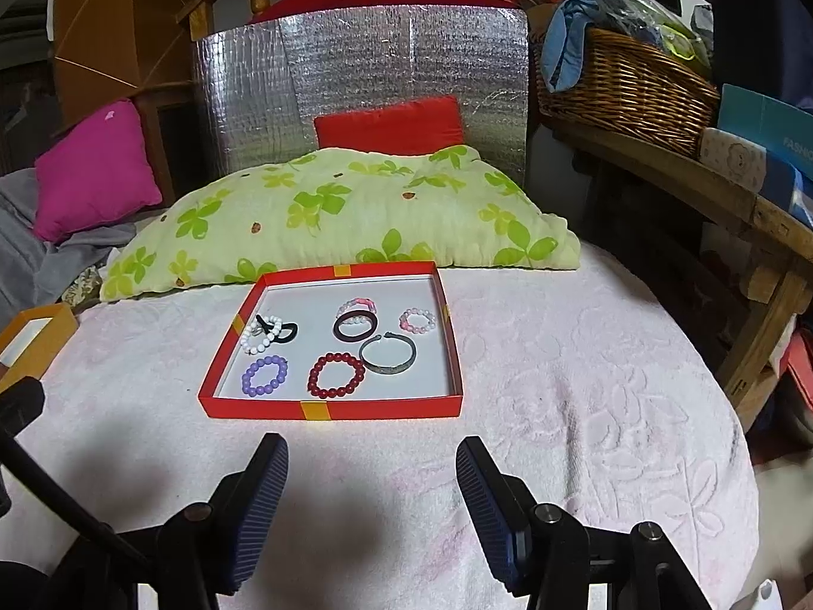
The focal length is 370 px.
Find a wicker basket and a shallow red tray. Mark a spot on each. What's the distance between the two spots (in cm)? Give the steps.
Wicker basket: at (626, 91), depth: about 44.1 cm
Shallow red tray: at (332, 408), depth: about 34.1 cm
Offset in the image plane: about 75.5 cm
Depth offset = 44.1 - 34.1 = 10.0 cm
Straight-line distance = sqrt(offset in the image plane^2 + depth offset^2) = sqrt(75.5^2 + 10.0^2) = 76.2 cm
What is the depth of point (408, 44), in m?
0.77
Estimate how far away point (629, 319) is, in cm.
45.0
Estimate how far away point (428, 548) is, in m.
0.25
